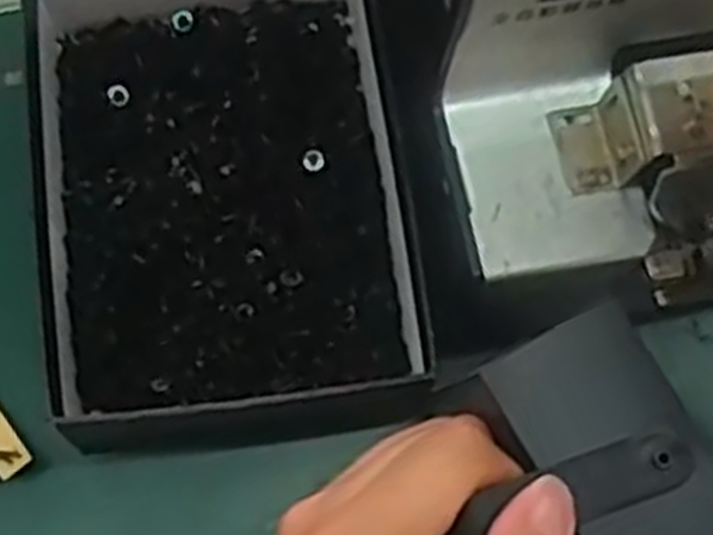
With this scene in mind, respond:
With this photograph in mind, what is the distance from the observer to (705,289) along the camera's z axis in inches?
12.68

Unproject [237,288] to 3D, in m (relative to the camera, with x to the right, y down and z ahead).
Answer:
(-0.039, 0.007, 0.359)

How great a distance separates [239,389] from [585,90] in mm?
137

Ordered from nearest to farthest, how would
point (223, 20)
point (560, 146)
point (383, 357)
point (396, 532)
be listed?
point (396, 532), point (560, 146), point (383, 357), point (223, 20)

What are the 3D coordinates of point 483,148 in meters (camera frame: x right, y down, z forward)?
(0.034, -0.033, 0.308)

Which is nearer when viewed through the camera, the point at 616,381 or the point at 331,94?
the point at 616,381

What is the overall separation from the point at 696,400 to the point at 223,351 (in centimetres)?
15.8

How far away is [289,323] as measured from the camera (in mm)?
355

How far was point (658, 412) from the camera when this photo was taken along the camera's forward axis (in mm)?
280

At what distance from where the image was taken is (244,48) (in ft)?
1.279

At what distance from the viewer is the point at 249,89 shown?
385mm

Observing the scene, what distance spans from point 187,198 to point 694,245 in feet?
0.532

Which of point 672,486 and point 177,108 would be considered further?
point 177,108

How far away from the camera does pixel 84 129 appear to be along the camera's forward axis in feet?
1.239

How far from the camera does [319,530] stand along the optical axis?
266 mm

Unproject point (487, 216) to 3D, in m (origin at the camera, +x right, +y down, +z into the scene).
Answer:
(0.035, -0.014, 0.303)

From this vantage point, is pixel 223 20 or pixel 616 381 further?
pixel 223 20

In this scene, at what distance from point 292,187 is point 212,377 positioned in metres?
0.071

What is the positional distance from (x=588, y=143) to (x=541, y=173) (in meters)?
0.016

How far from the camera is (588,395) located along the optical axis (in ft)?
0.913

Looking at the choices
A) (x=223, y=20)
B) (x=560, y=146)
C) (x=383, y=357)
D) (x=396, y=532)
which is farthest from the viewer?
(x=223, y=20)

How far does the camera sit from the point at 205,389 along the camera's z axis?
344mm

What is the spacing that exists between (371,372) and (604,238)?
8.8cm
